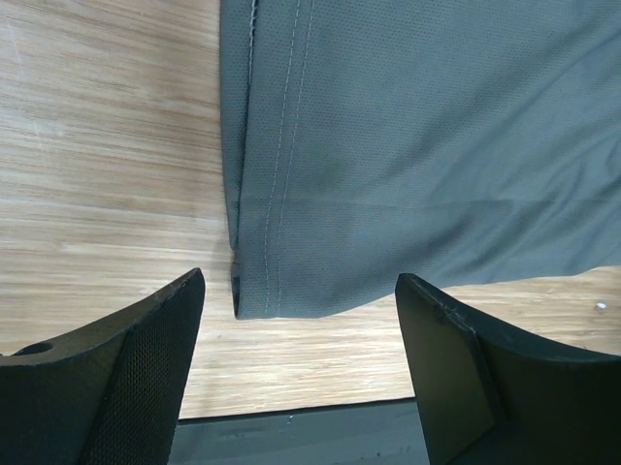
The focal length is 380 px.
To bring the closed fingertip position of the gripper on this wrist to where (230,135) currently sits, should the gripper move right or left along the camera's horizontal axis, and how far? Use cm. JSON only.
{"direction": "left", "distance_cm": 3.0}

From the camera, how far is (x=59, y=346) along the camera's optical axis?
3.03 inches

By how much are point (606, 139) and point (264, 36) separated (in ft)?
0.69

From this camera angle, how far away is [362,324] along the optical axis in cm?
24.0

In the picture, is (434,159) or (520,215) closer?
(434,159)

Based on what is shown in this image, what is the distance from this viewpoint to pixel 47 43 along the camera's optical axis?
0.13 m

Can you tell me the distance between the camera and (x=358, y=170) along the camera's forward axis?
0.608ft

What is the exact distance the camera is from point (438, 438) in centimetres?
10.5

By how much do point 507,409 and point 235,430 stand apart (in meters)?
0.22

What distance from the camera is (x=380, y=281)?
0.21m

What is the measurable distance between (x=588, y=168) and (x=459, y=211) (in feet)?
0.30

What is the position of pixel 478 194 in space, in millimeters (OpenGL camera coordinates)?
(95, 23, -216)

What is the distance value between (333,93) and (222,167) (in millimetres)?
57

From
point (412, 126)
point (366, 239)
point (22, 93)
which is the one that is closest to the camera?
point (22, 93)

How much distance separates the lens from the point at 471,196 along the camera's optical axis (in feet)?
0.70

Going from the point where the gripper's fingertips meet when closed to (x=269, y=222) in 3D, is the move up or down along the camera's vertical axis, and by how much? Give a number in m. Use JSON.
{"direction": "up", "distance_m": 0.024}

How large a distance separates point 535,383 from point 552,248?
0.738ft

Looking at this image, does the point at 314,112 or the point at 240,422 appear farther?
the point at 240,422

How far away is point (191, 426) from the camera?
0.24 meters

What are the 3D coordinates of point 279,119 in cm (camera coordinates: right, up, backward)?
(-1.3, 4.8, -16.0)

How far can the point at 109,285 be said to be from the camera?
0.17 metres

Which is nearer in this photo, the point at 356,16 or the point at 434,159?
the point at 356,16

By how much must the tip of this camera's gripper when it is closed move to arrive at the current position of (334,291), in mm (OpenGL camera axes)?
(16, -12, -57)

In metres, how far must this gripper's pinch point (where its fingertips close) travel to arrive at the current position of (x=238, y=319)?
0.06

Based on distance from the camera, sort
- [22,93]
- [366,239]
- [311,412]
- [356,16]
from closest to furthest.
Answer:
[22,93], [356,16], [366,239], [311,412]

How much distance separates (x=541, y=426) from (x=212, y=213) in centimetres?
14.5

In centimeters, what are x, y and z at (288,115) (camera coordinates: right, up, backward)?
(-1.0, 5.0, -16.1)
